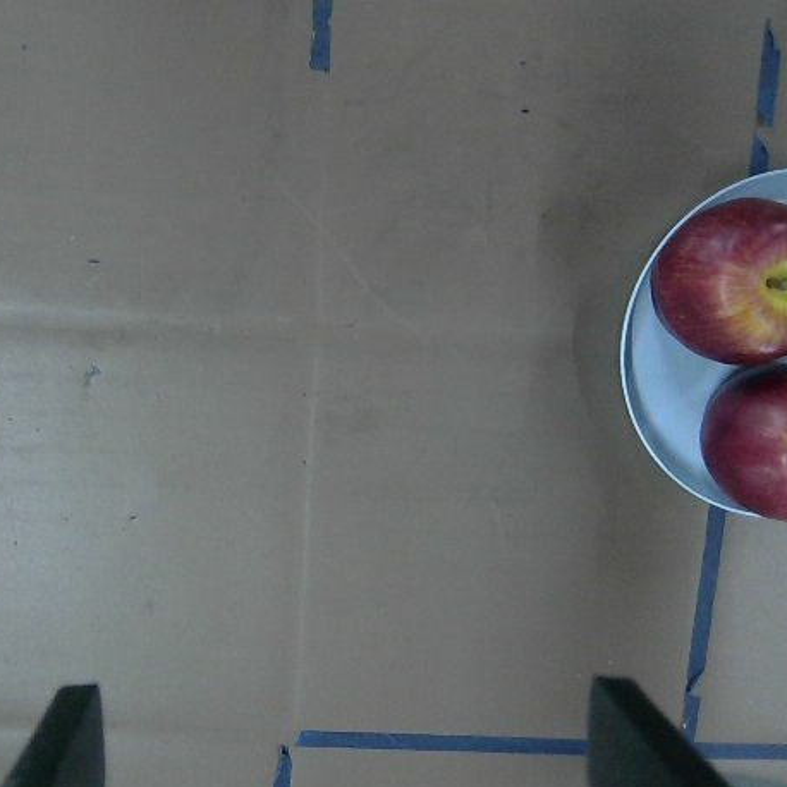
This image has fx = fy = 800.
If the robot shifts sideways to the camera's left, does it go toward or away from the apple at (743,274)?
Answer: away from
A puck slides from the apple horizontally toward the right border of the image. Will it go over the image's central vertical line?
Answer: no
